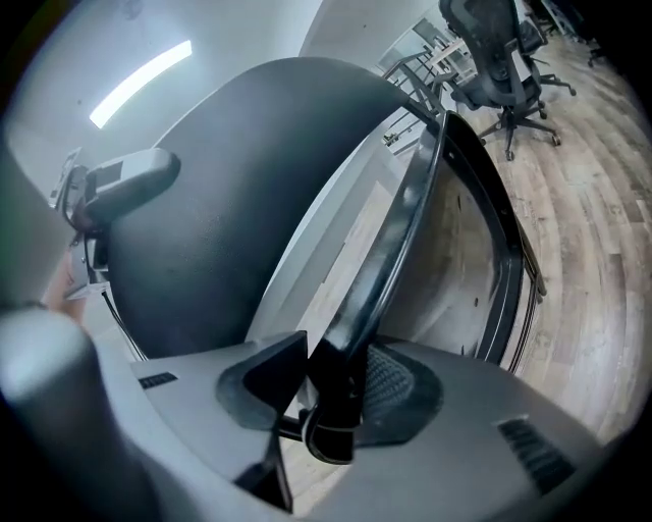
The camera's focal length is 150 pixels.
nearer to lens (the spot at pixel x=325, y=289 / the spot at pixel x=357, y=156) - the spot at pixel x=357, y=156
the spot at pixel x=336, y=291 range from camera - 153.9 cm
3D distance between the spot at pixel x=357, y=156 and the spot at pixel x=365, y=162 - 1.7 cm
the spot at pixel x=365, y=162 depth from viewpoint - 21.1 cm
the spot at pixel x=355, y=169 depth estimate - 20.4 cm
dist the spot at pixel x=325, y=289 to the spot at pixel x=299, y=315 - 155.0 cm
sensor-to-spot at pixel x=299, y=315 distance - 21.6 cm
